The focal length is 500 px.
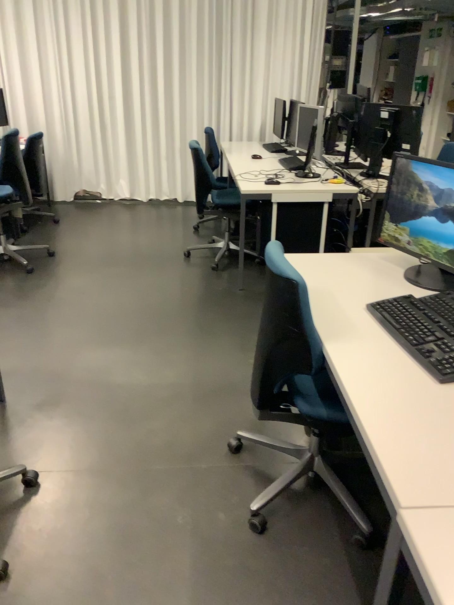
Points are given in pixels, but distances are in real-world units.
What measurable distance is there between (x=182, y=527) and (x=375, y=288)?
3.60ft

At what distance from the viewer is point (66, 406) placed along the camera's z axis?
236cm

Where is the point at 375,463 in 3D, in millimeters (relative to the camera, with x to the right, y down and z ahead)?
(315, 352, 1058)

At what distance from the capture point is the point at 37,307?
333 cm

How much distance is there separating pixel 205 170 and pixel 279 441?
246 centimetres

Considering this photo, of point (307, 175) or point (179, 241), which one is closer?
point (307, 175)

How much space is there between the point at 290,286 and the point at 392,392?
1.37 feet

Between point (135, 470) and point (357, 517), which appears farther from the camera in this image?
point (135, 470)

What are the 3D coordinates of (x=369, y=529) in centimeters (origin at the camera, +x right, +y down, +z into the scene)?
(48, 79, 169)

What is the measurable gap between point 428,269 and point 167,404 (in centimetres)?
131

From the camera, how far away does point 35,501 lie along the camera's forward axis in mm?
1843

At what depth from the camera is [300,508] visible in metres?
1.83

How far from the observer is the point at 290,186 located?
3.47 metres

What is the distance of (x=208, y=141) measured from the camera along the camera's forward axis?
157 inches

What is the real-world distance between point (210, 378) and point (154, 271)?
5.05ft

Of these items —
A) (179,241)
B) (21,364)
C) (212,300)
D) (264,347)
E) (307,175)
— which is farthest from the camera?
(179,241)

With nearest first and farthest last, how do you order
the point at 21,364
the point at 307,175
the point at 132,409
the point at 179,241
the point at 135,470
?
the point at 135,470 → the point at 132,409 → the point at 21,364 → the point at 307,175 → the point at 179,241

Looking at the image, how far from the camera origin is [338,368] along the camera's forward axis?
4.52 ft

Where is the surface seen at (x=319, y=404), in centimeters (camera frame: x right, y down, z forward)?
(31, 36, 166)

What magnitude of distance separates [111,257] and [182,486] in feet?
8.62

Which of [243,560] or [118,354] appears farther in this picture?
[118,354]

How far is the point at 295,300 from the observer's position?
148 cm

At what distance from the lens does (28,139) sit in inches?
152
